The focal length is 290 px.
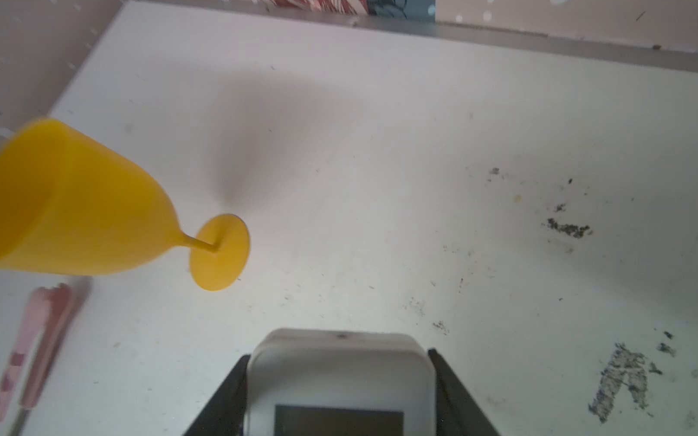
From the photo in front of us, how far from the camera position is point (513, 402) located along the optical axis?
200 mm

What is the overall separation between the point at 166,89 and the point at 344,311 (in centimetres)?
40.0

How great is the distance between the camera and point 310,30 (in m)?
0.36

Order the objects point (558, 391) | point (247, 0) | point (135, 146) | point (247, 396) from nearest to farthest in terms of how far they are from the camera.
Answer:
point (247, 396), point (558, 391), point (135, 146), point (247, 0)

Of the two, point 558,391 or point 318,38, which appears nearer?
point 558,391

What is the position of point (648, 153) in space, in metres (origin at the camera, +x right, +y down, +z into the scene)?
(0.217, -0.044, 0.214)

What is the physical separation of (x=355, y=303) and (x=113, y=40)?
630 millimetres

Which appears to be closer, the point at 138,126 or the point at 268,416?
the point at 268,416

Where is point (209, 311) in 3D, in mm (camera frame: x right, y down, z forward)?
(-137, 86, 288)

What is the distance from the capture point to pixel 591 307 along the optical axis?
201 mm

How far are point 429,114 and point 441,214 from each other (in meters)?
0.09

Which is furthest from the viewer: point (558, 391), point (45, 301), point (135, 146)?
point (135, 146)

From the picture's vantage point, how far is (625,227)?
0.679 feet

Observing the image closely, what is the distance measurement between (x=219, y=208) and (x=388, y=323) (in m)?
0.21

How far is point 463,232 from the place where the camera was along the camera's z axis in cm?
23.8

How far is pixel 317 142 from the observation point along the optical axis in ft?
1.00

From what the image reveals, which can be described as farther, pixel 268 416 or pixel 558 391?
pixel 558 391

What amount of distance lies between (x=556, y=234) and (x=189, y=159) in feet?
1.27

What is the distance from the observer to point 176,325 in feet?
0.97

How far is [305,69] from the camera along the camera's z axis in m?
0.34

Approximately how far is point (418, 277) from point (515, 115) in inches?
6.11

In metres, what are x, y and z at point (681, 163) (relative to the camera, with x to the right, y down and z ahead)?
(0.231, -0.036, 0.207)

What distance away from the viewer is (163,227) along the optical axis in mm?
207
